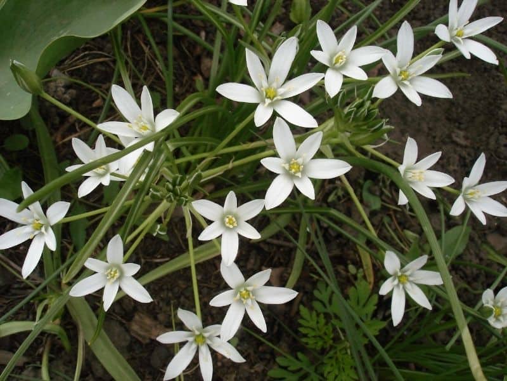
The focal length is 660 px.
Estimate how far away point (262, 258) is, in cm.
36.4
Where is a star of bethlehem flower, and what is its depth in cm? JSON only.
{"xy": [274, 87], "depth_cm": 26.3}
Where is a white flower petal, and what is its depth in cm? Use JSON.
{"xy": [282, 61], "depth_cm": 26.0}
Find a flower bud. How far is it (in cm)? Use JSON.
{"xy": [26, 78], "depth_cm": 25.4}
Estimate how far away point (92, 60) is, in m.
0.36
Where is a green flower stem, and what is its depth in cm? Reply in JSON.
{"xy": [192, 260], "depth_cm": 27.2}
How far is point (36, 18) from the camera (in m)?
0.29
